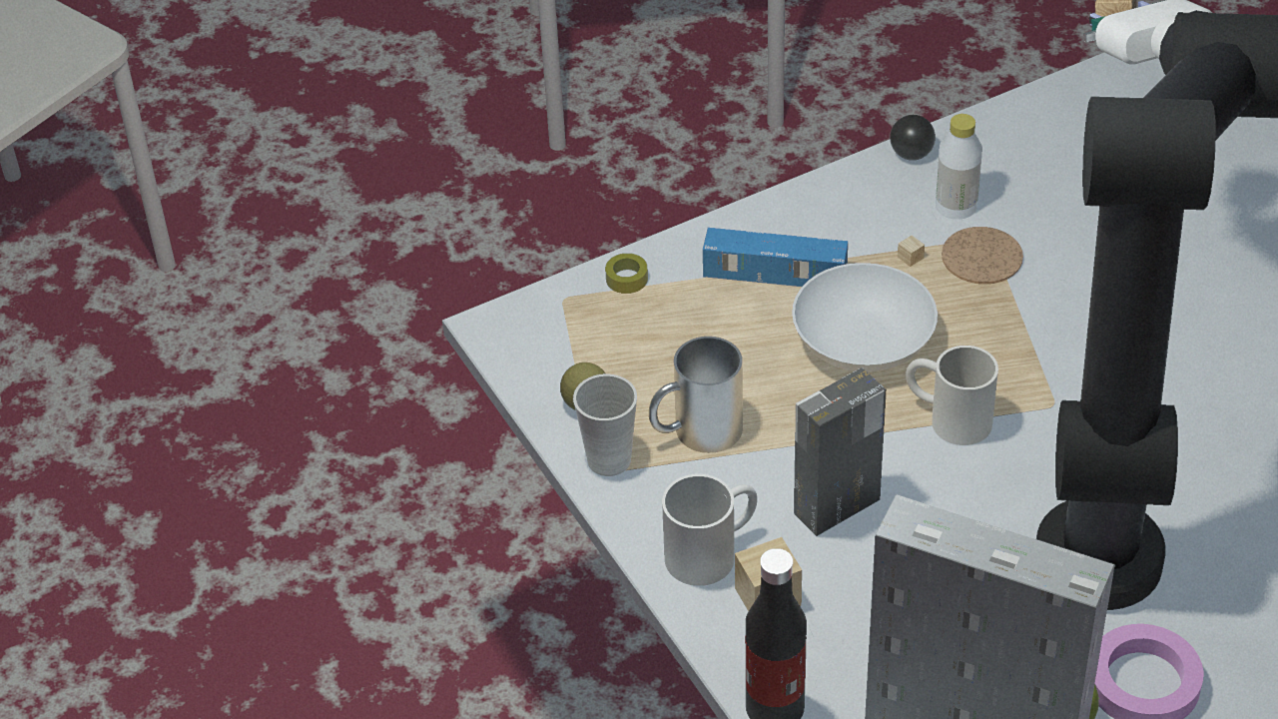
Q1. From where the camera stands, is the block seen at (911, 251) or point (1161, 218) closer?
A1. point (1161, 218)

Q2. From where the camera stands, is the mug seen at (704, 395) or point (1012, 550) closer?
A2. point (1012, 550)

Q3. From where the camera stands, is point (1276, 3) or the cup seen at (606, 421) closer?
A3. cup seen at (606, 421)

